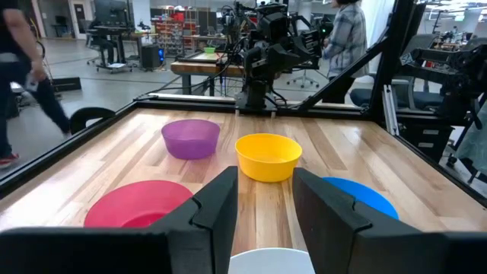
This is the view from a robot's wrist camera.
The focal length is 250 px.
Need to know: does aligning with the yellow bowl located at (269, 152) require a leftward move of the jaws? Nope
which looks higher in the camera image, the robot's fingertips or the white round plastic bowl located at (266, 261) The robot's fingertips
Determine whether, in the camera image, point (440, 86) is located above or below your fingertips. Above
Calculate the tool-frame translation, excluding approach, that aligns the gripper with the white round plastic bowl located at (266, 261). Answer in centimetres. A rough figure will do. Right by 1 centimetre and down by 12 centimetres
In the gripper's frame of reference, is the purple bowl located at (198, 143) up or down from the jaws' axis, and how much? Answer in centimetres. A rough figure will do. Down by 11 centimetres
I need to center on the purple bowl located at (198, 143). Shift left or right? Left
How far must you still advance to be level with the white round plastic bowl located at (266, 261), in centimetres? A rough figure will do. 7 centimetres
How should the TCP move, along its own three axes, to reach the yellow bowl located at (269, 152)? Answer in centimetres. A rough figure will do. Right by 4 centimetres, down by 14 centimetres, forward by 36 centimetres
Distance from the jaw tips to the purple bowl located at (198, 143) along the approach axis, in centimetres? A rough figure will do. 34 centimetres
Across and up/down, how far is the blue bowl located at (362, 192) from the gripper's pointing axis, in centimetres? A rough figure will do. Right by 15 centimetres, down by 13 centimetres
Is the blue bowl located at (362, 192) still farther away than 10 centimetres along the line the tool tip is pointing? Yep
